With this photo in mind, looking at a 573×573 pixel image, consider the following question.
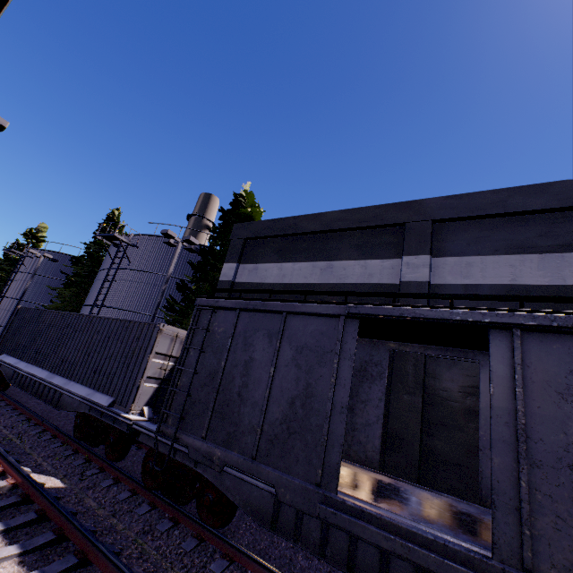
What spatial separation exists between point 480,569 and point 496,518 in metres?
0.61

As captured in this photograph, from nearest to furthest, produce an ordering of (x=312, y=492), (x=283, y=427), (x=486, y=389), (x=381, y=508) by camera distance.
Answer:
1. (x=381, y=508)
2. (x=312, y=492)
3. (x=283, y=427)
4. (x=486, y=389)

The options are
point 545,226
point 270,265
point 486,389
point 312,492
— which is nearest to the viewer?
point 312,492

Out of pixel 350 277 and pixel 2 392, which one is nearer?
pixel 350 277

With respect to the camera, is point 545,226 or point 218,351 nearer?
point 218,351

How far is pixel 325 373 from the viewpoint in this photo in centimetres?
538

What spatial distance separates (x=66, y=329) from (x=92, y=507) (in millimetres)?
7979

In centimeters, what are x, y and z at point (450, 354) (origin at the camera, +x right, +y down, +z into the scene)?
(404, 166, 704)

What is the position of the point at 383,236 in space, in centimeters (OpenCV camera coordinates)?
(394, -201, 1162)

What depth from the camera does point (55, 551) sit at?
4523mm

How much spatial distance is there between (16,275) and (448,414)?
44.3 m

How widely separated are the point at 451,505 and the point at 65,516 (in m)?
7.01

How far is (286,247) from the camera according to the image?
548 inches

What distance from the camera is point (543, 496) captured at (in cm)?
349

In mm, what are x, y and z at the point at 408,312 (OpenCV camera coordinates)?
(2089, 452, 4898)

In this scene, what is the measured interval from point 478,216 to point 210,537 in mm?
11787

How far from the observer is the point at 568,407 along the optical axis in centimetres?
367

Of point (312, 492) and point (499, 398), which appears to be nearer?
point (499, 398)

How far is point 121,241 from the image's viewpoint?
21422 mm

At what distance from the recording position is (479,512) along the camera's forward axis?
5402 millimetres

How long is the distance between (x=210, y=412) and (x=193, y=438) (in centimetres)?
66

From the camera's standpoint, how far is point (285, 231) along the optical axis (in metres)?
14.0

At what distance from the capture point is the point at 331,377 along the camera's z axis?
525 centimetres
